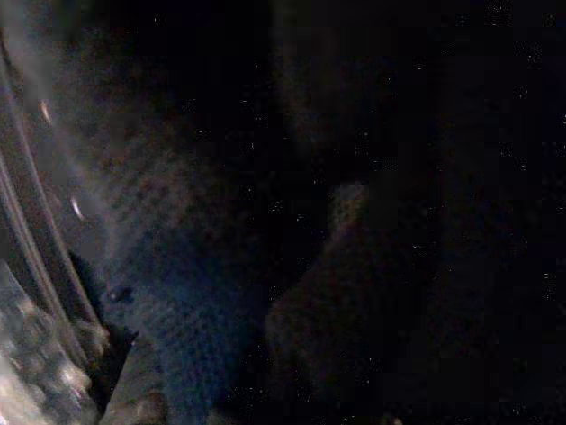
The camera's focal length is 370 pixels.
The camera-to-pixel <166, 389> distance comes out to 6.2 cm.
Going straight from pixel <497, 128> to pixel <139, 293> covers 6.5 cm.
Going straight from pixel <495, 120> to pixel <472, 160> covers 0.8 cm.
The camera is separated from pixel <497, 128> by 6.2 cm.
